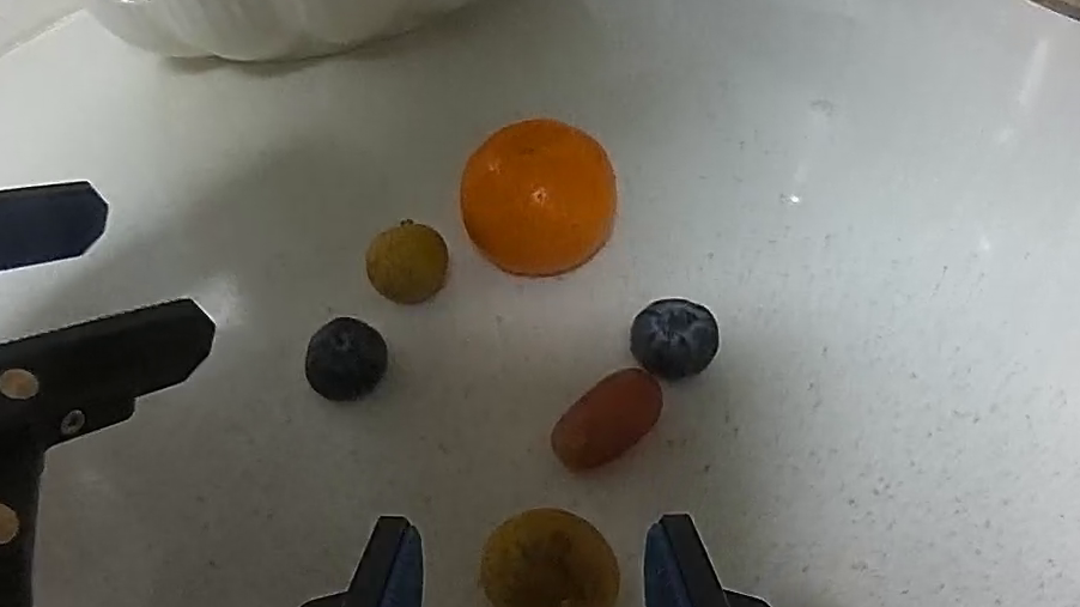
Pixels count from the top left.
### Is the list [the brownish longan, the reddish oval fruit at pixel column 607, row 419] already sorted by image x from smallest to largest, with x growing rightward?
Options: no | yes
yes

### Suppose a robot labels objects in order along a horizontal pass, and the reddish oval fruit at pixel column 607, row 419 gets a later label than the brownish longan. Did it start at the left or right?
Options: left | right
left

